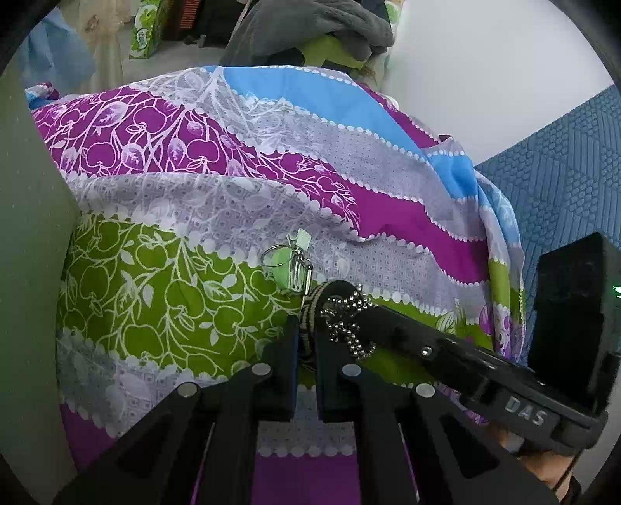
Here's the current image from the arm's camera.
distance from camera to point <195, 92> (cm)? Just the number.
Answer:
12.6
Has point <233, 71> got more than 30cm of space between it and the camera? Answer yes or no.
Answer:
No
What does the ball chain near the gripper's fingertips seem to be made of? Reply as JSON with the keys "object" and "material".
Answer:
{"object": "ball chain", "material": "metal"}
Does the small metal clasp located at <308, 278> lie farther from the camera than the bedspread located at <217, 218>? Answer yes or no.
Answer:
Yes
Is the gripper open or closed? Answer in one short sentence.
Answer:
The gripper is nearly closed, with its fingertips pinching a small item.
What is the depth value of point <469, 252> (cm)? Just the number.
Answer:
26.1
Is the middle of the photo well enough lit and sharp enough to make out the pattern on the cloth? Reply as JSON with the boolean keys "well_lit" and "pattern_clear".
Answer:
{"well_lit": true, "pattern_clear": true}
